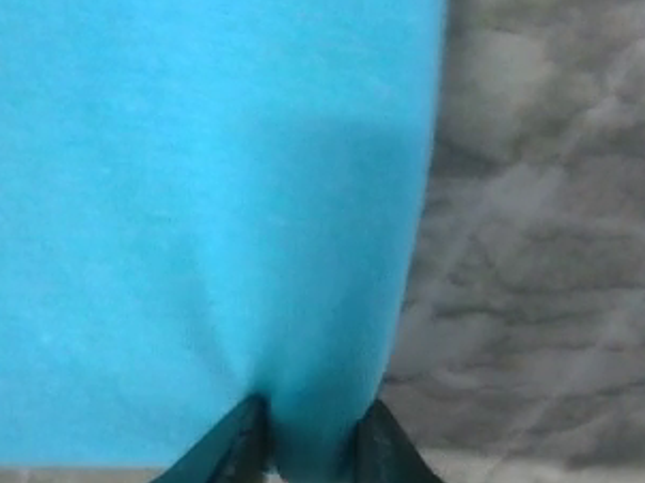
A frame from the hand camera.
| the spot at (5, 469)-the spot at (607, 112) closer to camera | the spot at (607, 112) |
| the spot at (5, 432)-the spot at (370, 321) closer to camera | the spot at (370, 321) |
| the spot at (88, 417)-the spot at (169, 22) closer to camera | the spot at (169, 22) |
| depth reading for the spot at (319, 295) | 5.1 in |
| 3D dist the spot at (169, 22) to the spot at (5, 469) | 4.0 in |
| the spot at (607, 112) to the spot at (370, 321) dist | 1.8 in |
